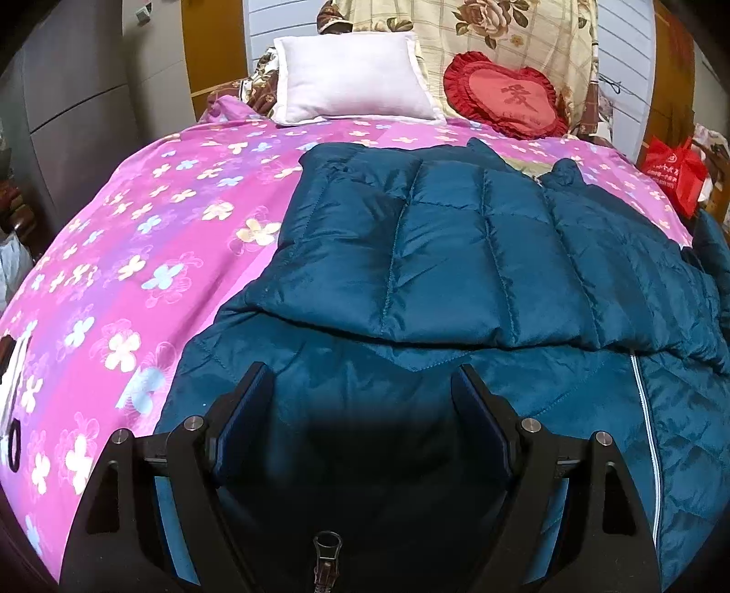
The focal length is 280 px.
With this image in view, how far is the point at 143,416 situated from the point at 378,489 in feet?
0.451

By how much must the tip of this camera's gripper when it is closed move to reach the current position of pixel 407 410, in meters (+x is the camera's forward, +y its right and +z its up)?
(-0.019, 0.020, -0.013)

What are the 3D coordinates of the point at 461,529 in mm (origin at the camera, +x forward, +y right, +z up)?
(73, 37, -85)

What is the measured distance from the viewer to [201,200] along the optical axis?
29.7 cm

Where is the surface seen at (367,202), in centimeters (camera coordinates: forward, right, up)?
(17.6, 0.4, 6.3)

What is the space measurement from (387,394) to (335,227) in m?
0.099

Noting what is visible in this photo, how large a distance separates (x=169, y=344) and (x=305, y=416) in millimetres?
110

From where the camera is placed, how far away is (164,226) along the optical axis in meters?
0.261

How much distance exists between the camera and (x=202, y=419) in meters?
0.072

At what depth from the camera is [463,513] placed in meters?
0.078

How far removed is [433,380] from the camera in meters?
0.120

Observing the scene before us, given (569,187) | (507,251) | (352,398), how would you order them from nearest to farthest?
(352,398)
(507,251)
(569,187)

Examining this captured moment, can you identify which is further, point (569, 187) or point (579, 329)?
point (569, 187)

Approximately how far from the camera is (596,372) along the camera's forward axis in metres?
0.109

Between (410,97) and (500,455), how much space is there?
0.751 m

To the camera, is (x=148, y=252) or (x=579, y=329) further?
(x=148, y=252)

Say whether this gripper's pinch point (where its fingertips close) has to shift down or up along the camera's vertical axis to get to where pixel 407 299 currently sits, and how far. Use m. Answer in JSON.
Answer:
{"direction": "up", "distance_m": 0.035}

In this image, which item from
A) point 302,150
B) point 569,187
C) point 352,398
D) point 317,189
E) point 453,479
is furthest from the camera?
point 302,150

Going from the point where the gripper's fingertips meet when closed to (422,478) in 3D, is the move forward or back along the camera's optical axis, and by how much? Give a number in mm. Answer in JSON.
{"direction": "back", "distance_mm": 38}

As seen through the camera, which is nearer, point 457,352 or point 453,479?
point 453,479

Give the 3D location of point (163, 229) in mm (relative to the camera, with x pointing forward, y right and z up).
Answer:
(257, -227, 79)

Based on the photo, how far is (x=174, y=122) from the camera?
1003 millimetres

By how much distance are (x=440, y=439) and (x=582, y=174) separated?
0.632m

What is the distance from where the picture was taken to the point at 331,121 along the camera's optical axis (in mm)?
534

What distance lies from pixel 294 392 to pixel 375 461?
46 millimetres

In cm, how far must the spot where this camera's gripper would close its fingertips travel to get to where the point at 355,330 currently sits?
2.0

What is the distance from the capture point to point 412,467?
9.6 cm
